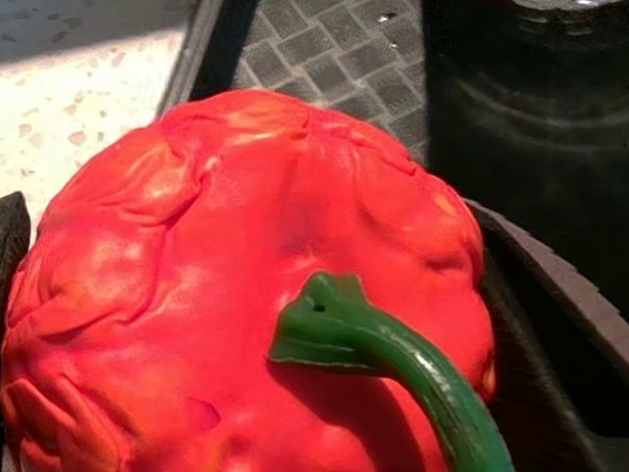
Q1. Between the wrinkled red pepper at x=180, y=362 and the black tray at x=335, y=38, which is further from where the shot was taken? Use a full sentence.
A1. Measured from the camera, the farther of the black tray at x=335, y=38 and the wrinkled red pepper at x=180, y=362 is the black tray.

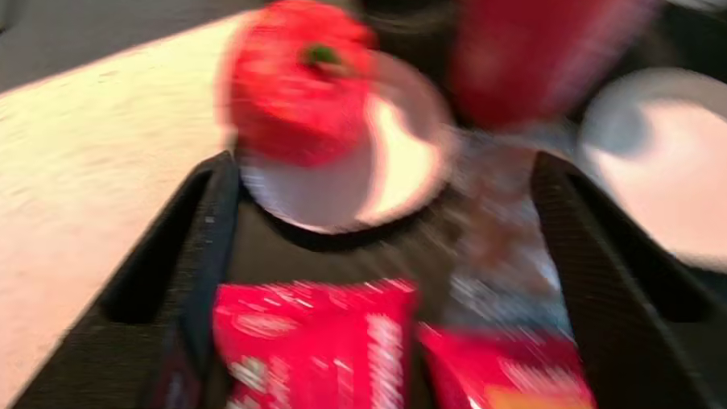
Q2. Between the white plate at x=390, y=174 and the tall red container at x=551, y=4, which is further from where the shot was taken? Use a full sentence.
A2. Measured from the camera, the farther of the tall red container at x=551, y=4 and the white plate at x=390, y=174 is the white plate.

